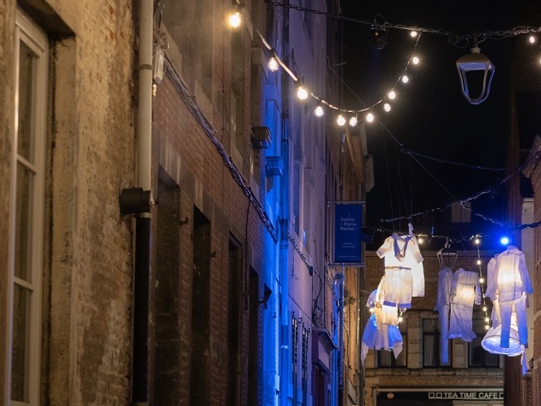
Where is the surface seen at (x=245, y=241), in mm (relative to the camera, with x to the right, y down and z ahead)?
(-248, 387, 14851)

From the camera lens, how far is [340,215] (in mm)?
28836

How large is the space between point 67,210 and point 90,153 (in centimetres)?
52

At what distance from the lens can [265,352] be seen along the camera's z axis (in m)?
17.0

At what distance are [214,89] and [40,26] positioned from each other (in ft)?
16.7

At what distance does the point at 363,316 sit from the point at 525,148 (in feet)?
29.7

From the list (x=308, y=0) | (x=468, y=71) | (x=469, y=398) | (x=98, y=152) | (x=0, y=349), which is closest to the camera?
(x=0, y=349)

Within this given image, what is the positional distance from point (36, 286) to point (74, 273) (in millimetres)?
248

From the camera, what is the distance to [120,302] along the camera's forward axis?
29.6 feet

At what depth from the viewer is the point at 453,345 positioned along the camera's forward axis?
176 ft

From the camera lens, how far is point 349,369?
4015 centimetres

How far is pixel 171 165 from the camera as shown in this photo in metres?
10.5

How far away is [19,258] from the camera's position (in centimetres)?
760

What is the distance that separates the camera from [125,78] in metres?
9.16

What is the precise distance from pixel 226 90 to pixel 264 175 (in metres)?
3.12

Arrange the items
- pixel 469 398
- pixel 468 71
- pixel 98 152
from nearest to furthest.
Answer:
pixel 98 152 < pixel 468 71 < pixel 469 398

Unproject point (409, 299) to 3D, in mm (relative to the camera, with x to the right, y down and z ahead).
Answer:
(2579, 1788, 27274)

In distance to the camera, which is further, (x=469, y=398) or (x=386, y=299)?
(x=469, y=398)

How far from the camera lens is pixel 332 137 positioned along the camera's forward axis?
103 ft

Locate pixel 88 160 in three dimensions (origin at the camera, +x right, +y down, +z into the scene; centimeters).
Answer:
(-100, -23, 824)

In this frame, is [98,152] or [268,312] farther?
[268,312]

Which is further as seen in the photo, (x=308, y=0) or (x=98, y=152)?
(x=308, y=0)

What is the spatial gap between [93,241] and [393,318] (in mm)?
23295
